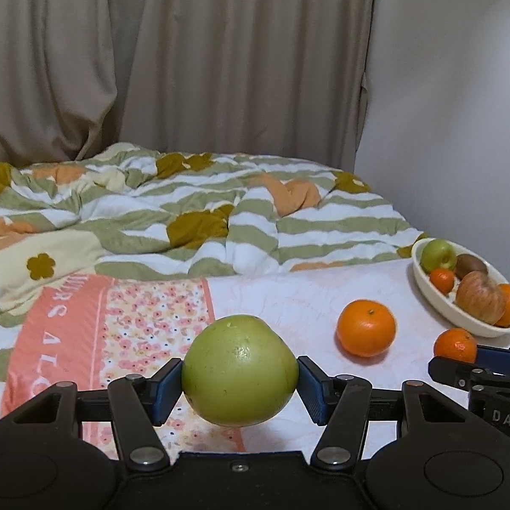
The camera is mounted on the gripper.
In reality, the green apple at 239,372 is 4.9 centimetres wide.
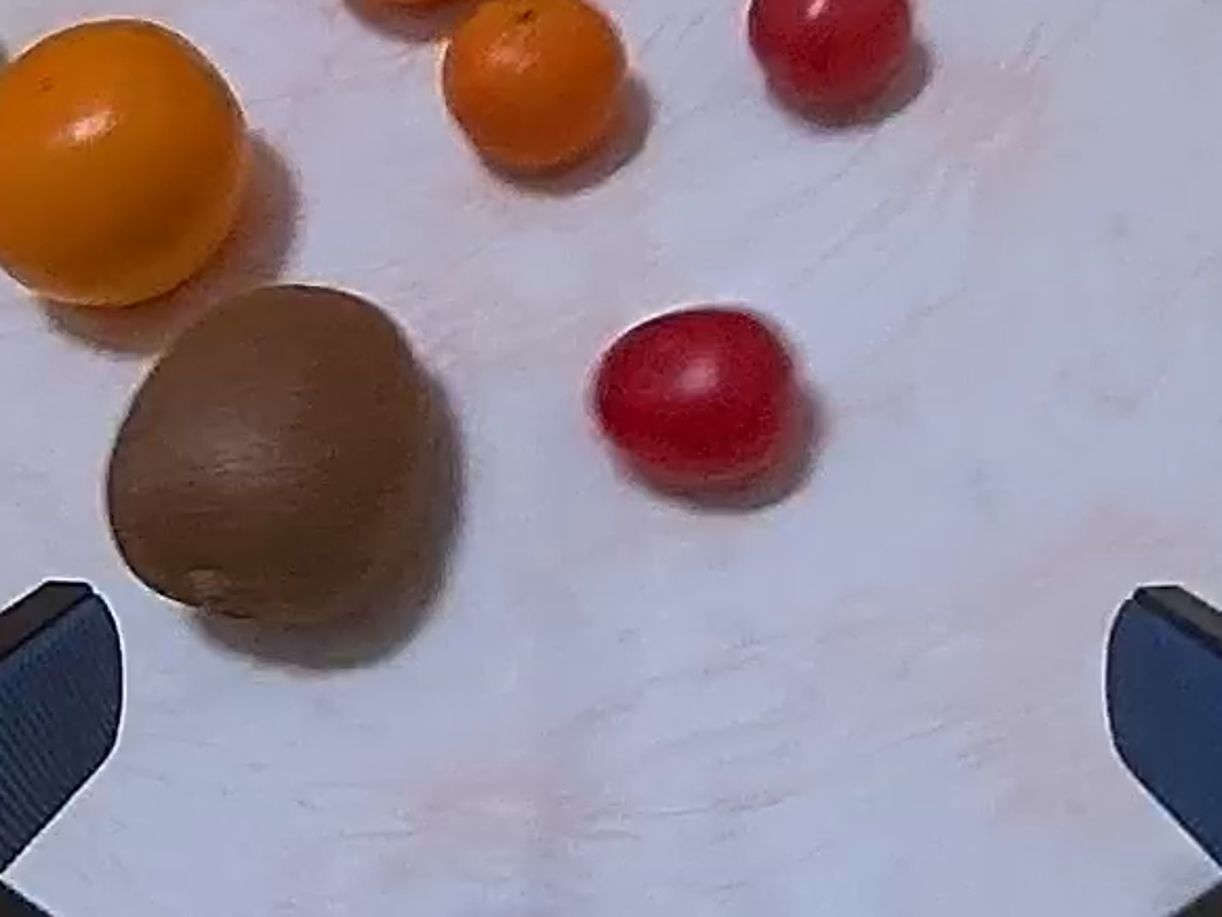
In reality, the red cherry tomato at 690,390 is 3.3 centimetres wide.
